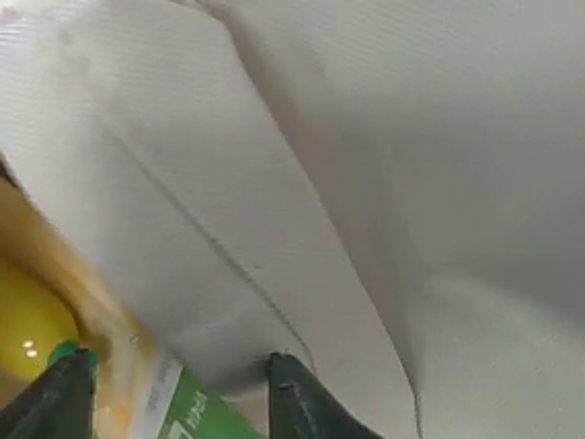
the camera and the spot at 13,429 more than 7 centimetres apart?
Yes.
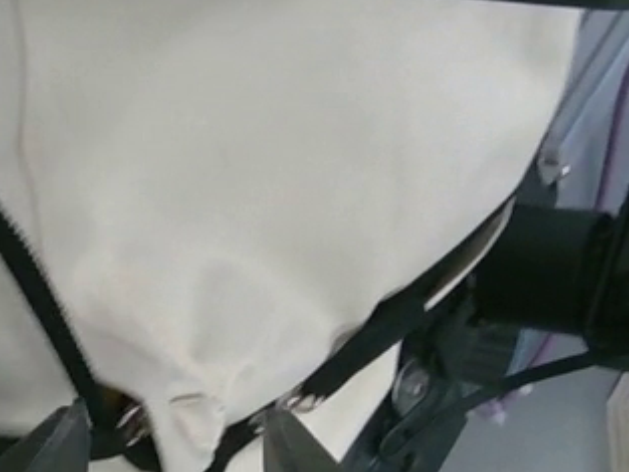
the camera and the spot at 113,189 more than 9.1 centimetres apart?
Yes.
